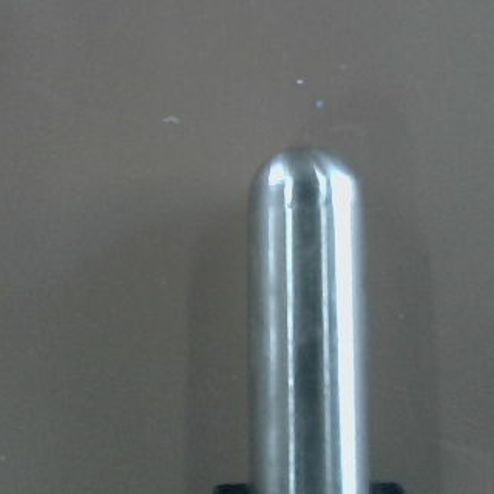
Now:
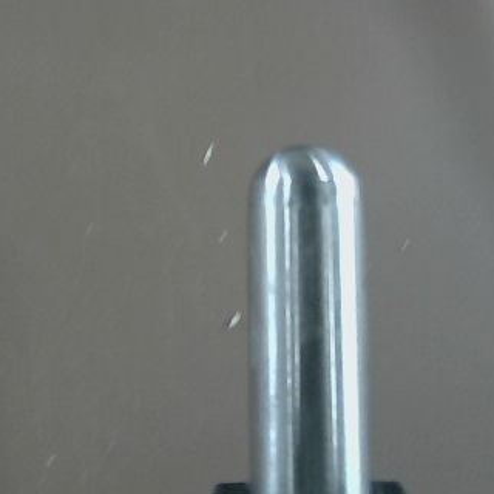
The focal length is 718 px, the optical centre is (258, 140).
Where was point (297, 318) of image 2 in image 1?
moved
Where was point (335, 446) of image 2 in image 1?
moved
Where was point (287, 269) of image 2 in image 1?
moved
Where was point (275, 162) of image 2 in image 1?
moved
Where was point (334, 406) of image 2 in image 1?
moved
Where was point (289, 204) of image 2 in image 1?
moved
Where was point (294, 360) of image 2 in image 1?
moved
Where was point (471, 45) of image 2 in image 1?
out of view
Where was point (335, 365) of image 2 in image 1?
moved
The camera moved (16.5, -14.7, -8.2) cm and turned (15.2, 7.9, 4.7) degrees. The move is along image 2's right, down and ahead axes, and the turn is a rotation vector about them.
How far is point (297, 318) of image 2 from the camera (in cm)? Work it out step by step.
Match in image 1: it moved, so can't triangulate
Estimated depth ≈ 12.8 cm
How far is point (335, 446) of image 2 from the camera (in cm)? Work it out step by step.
Match in image 1: it moved, so can't triangulate
Estimated depth ≈ 12.6 cm
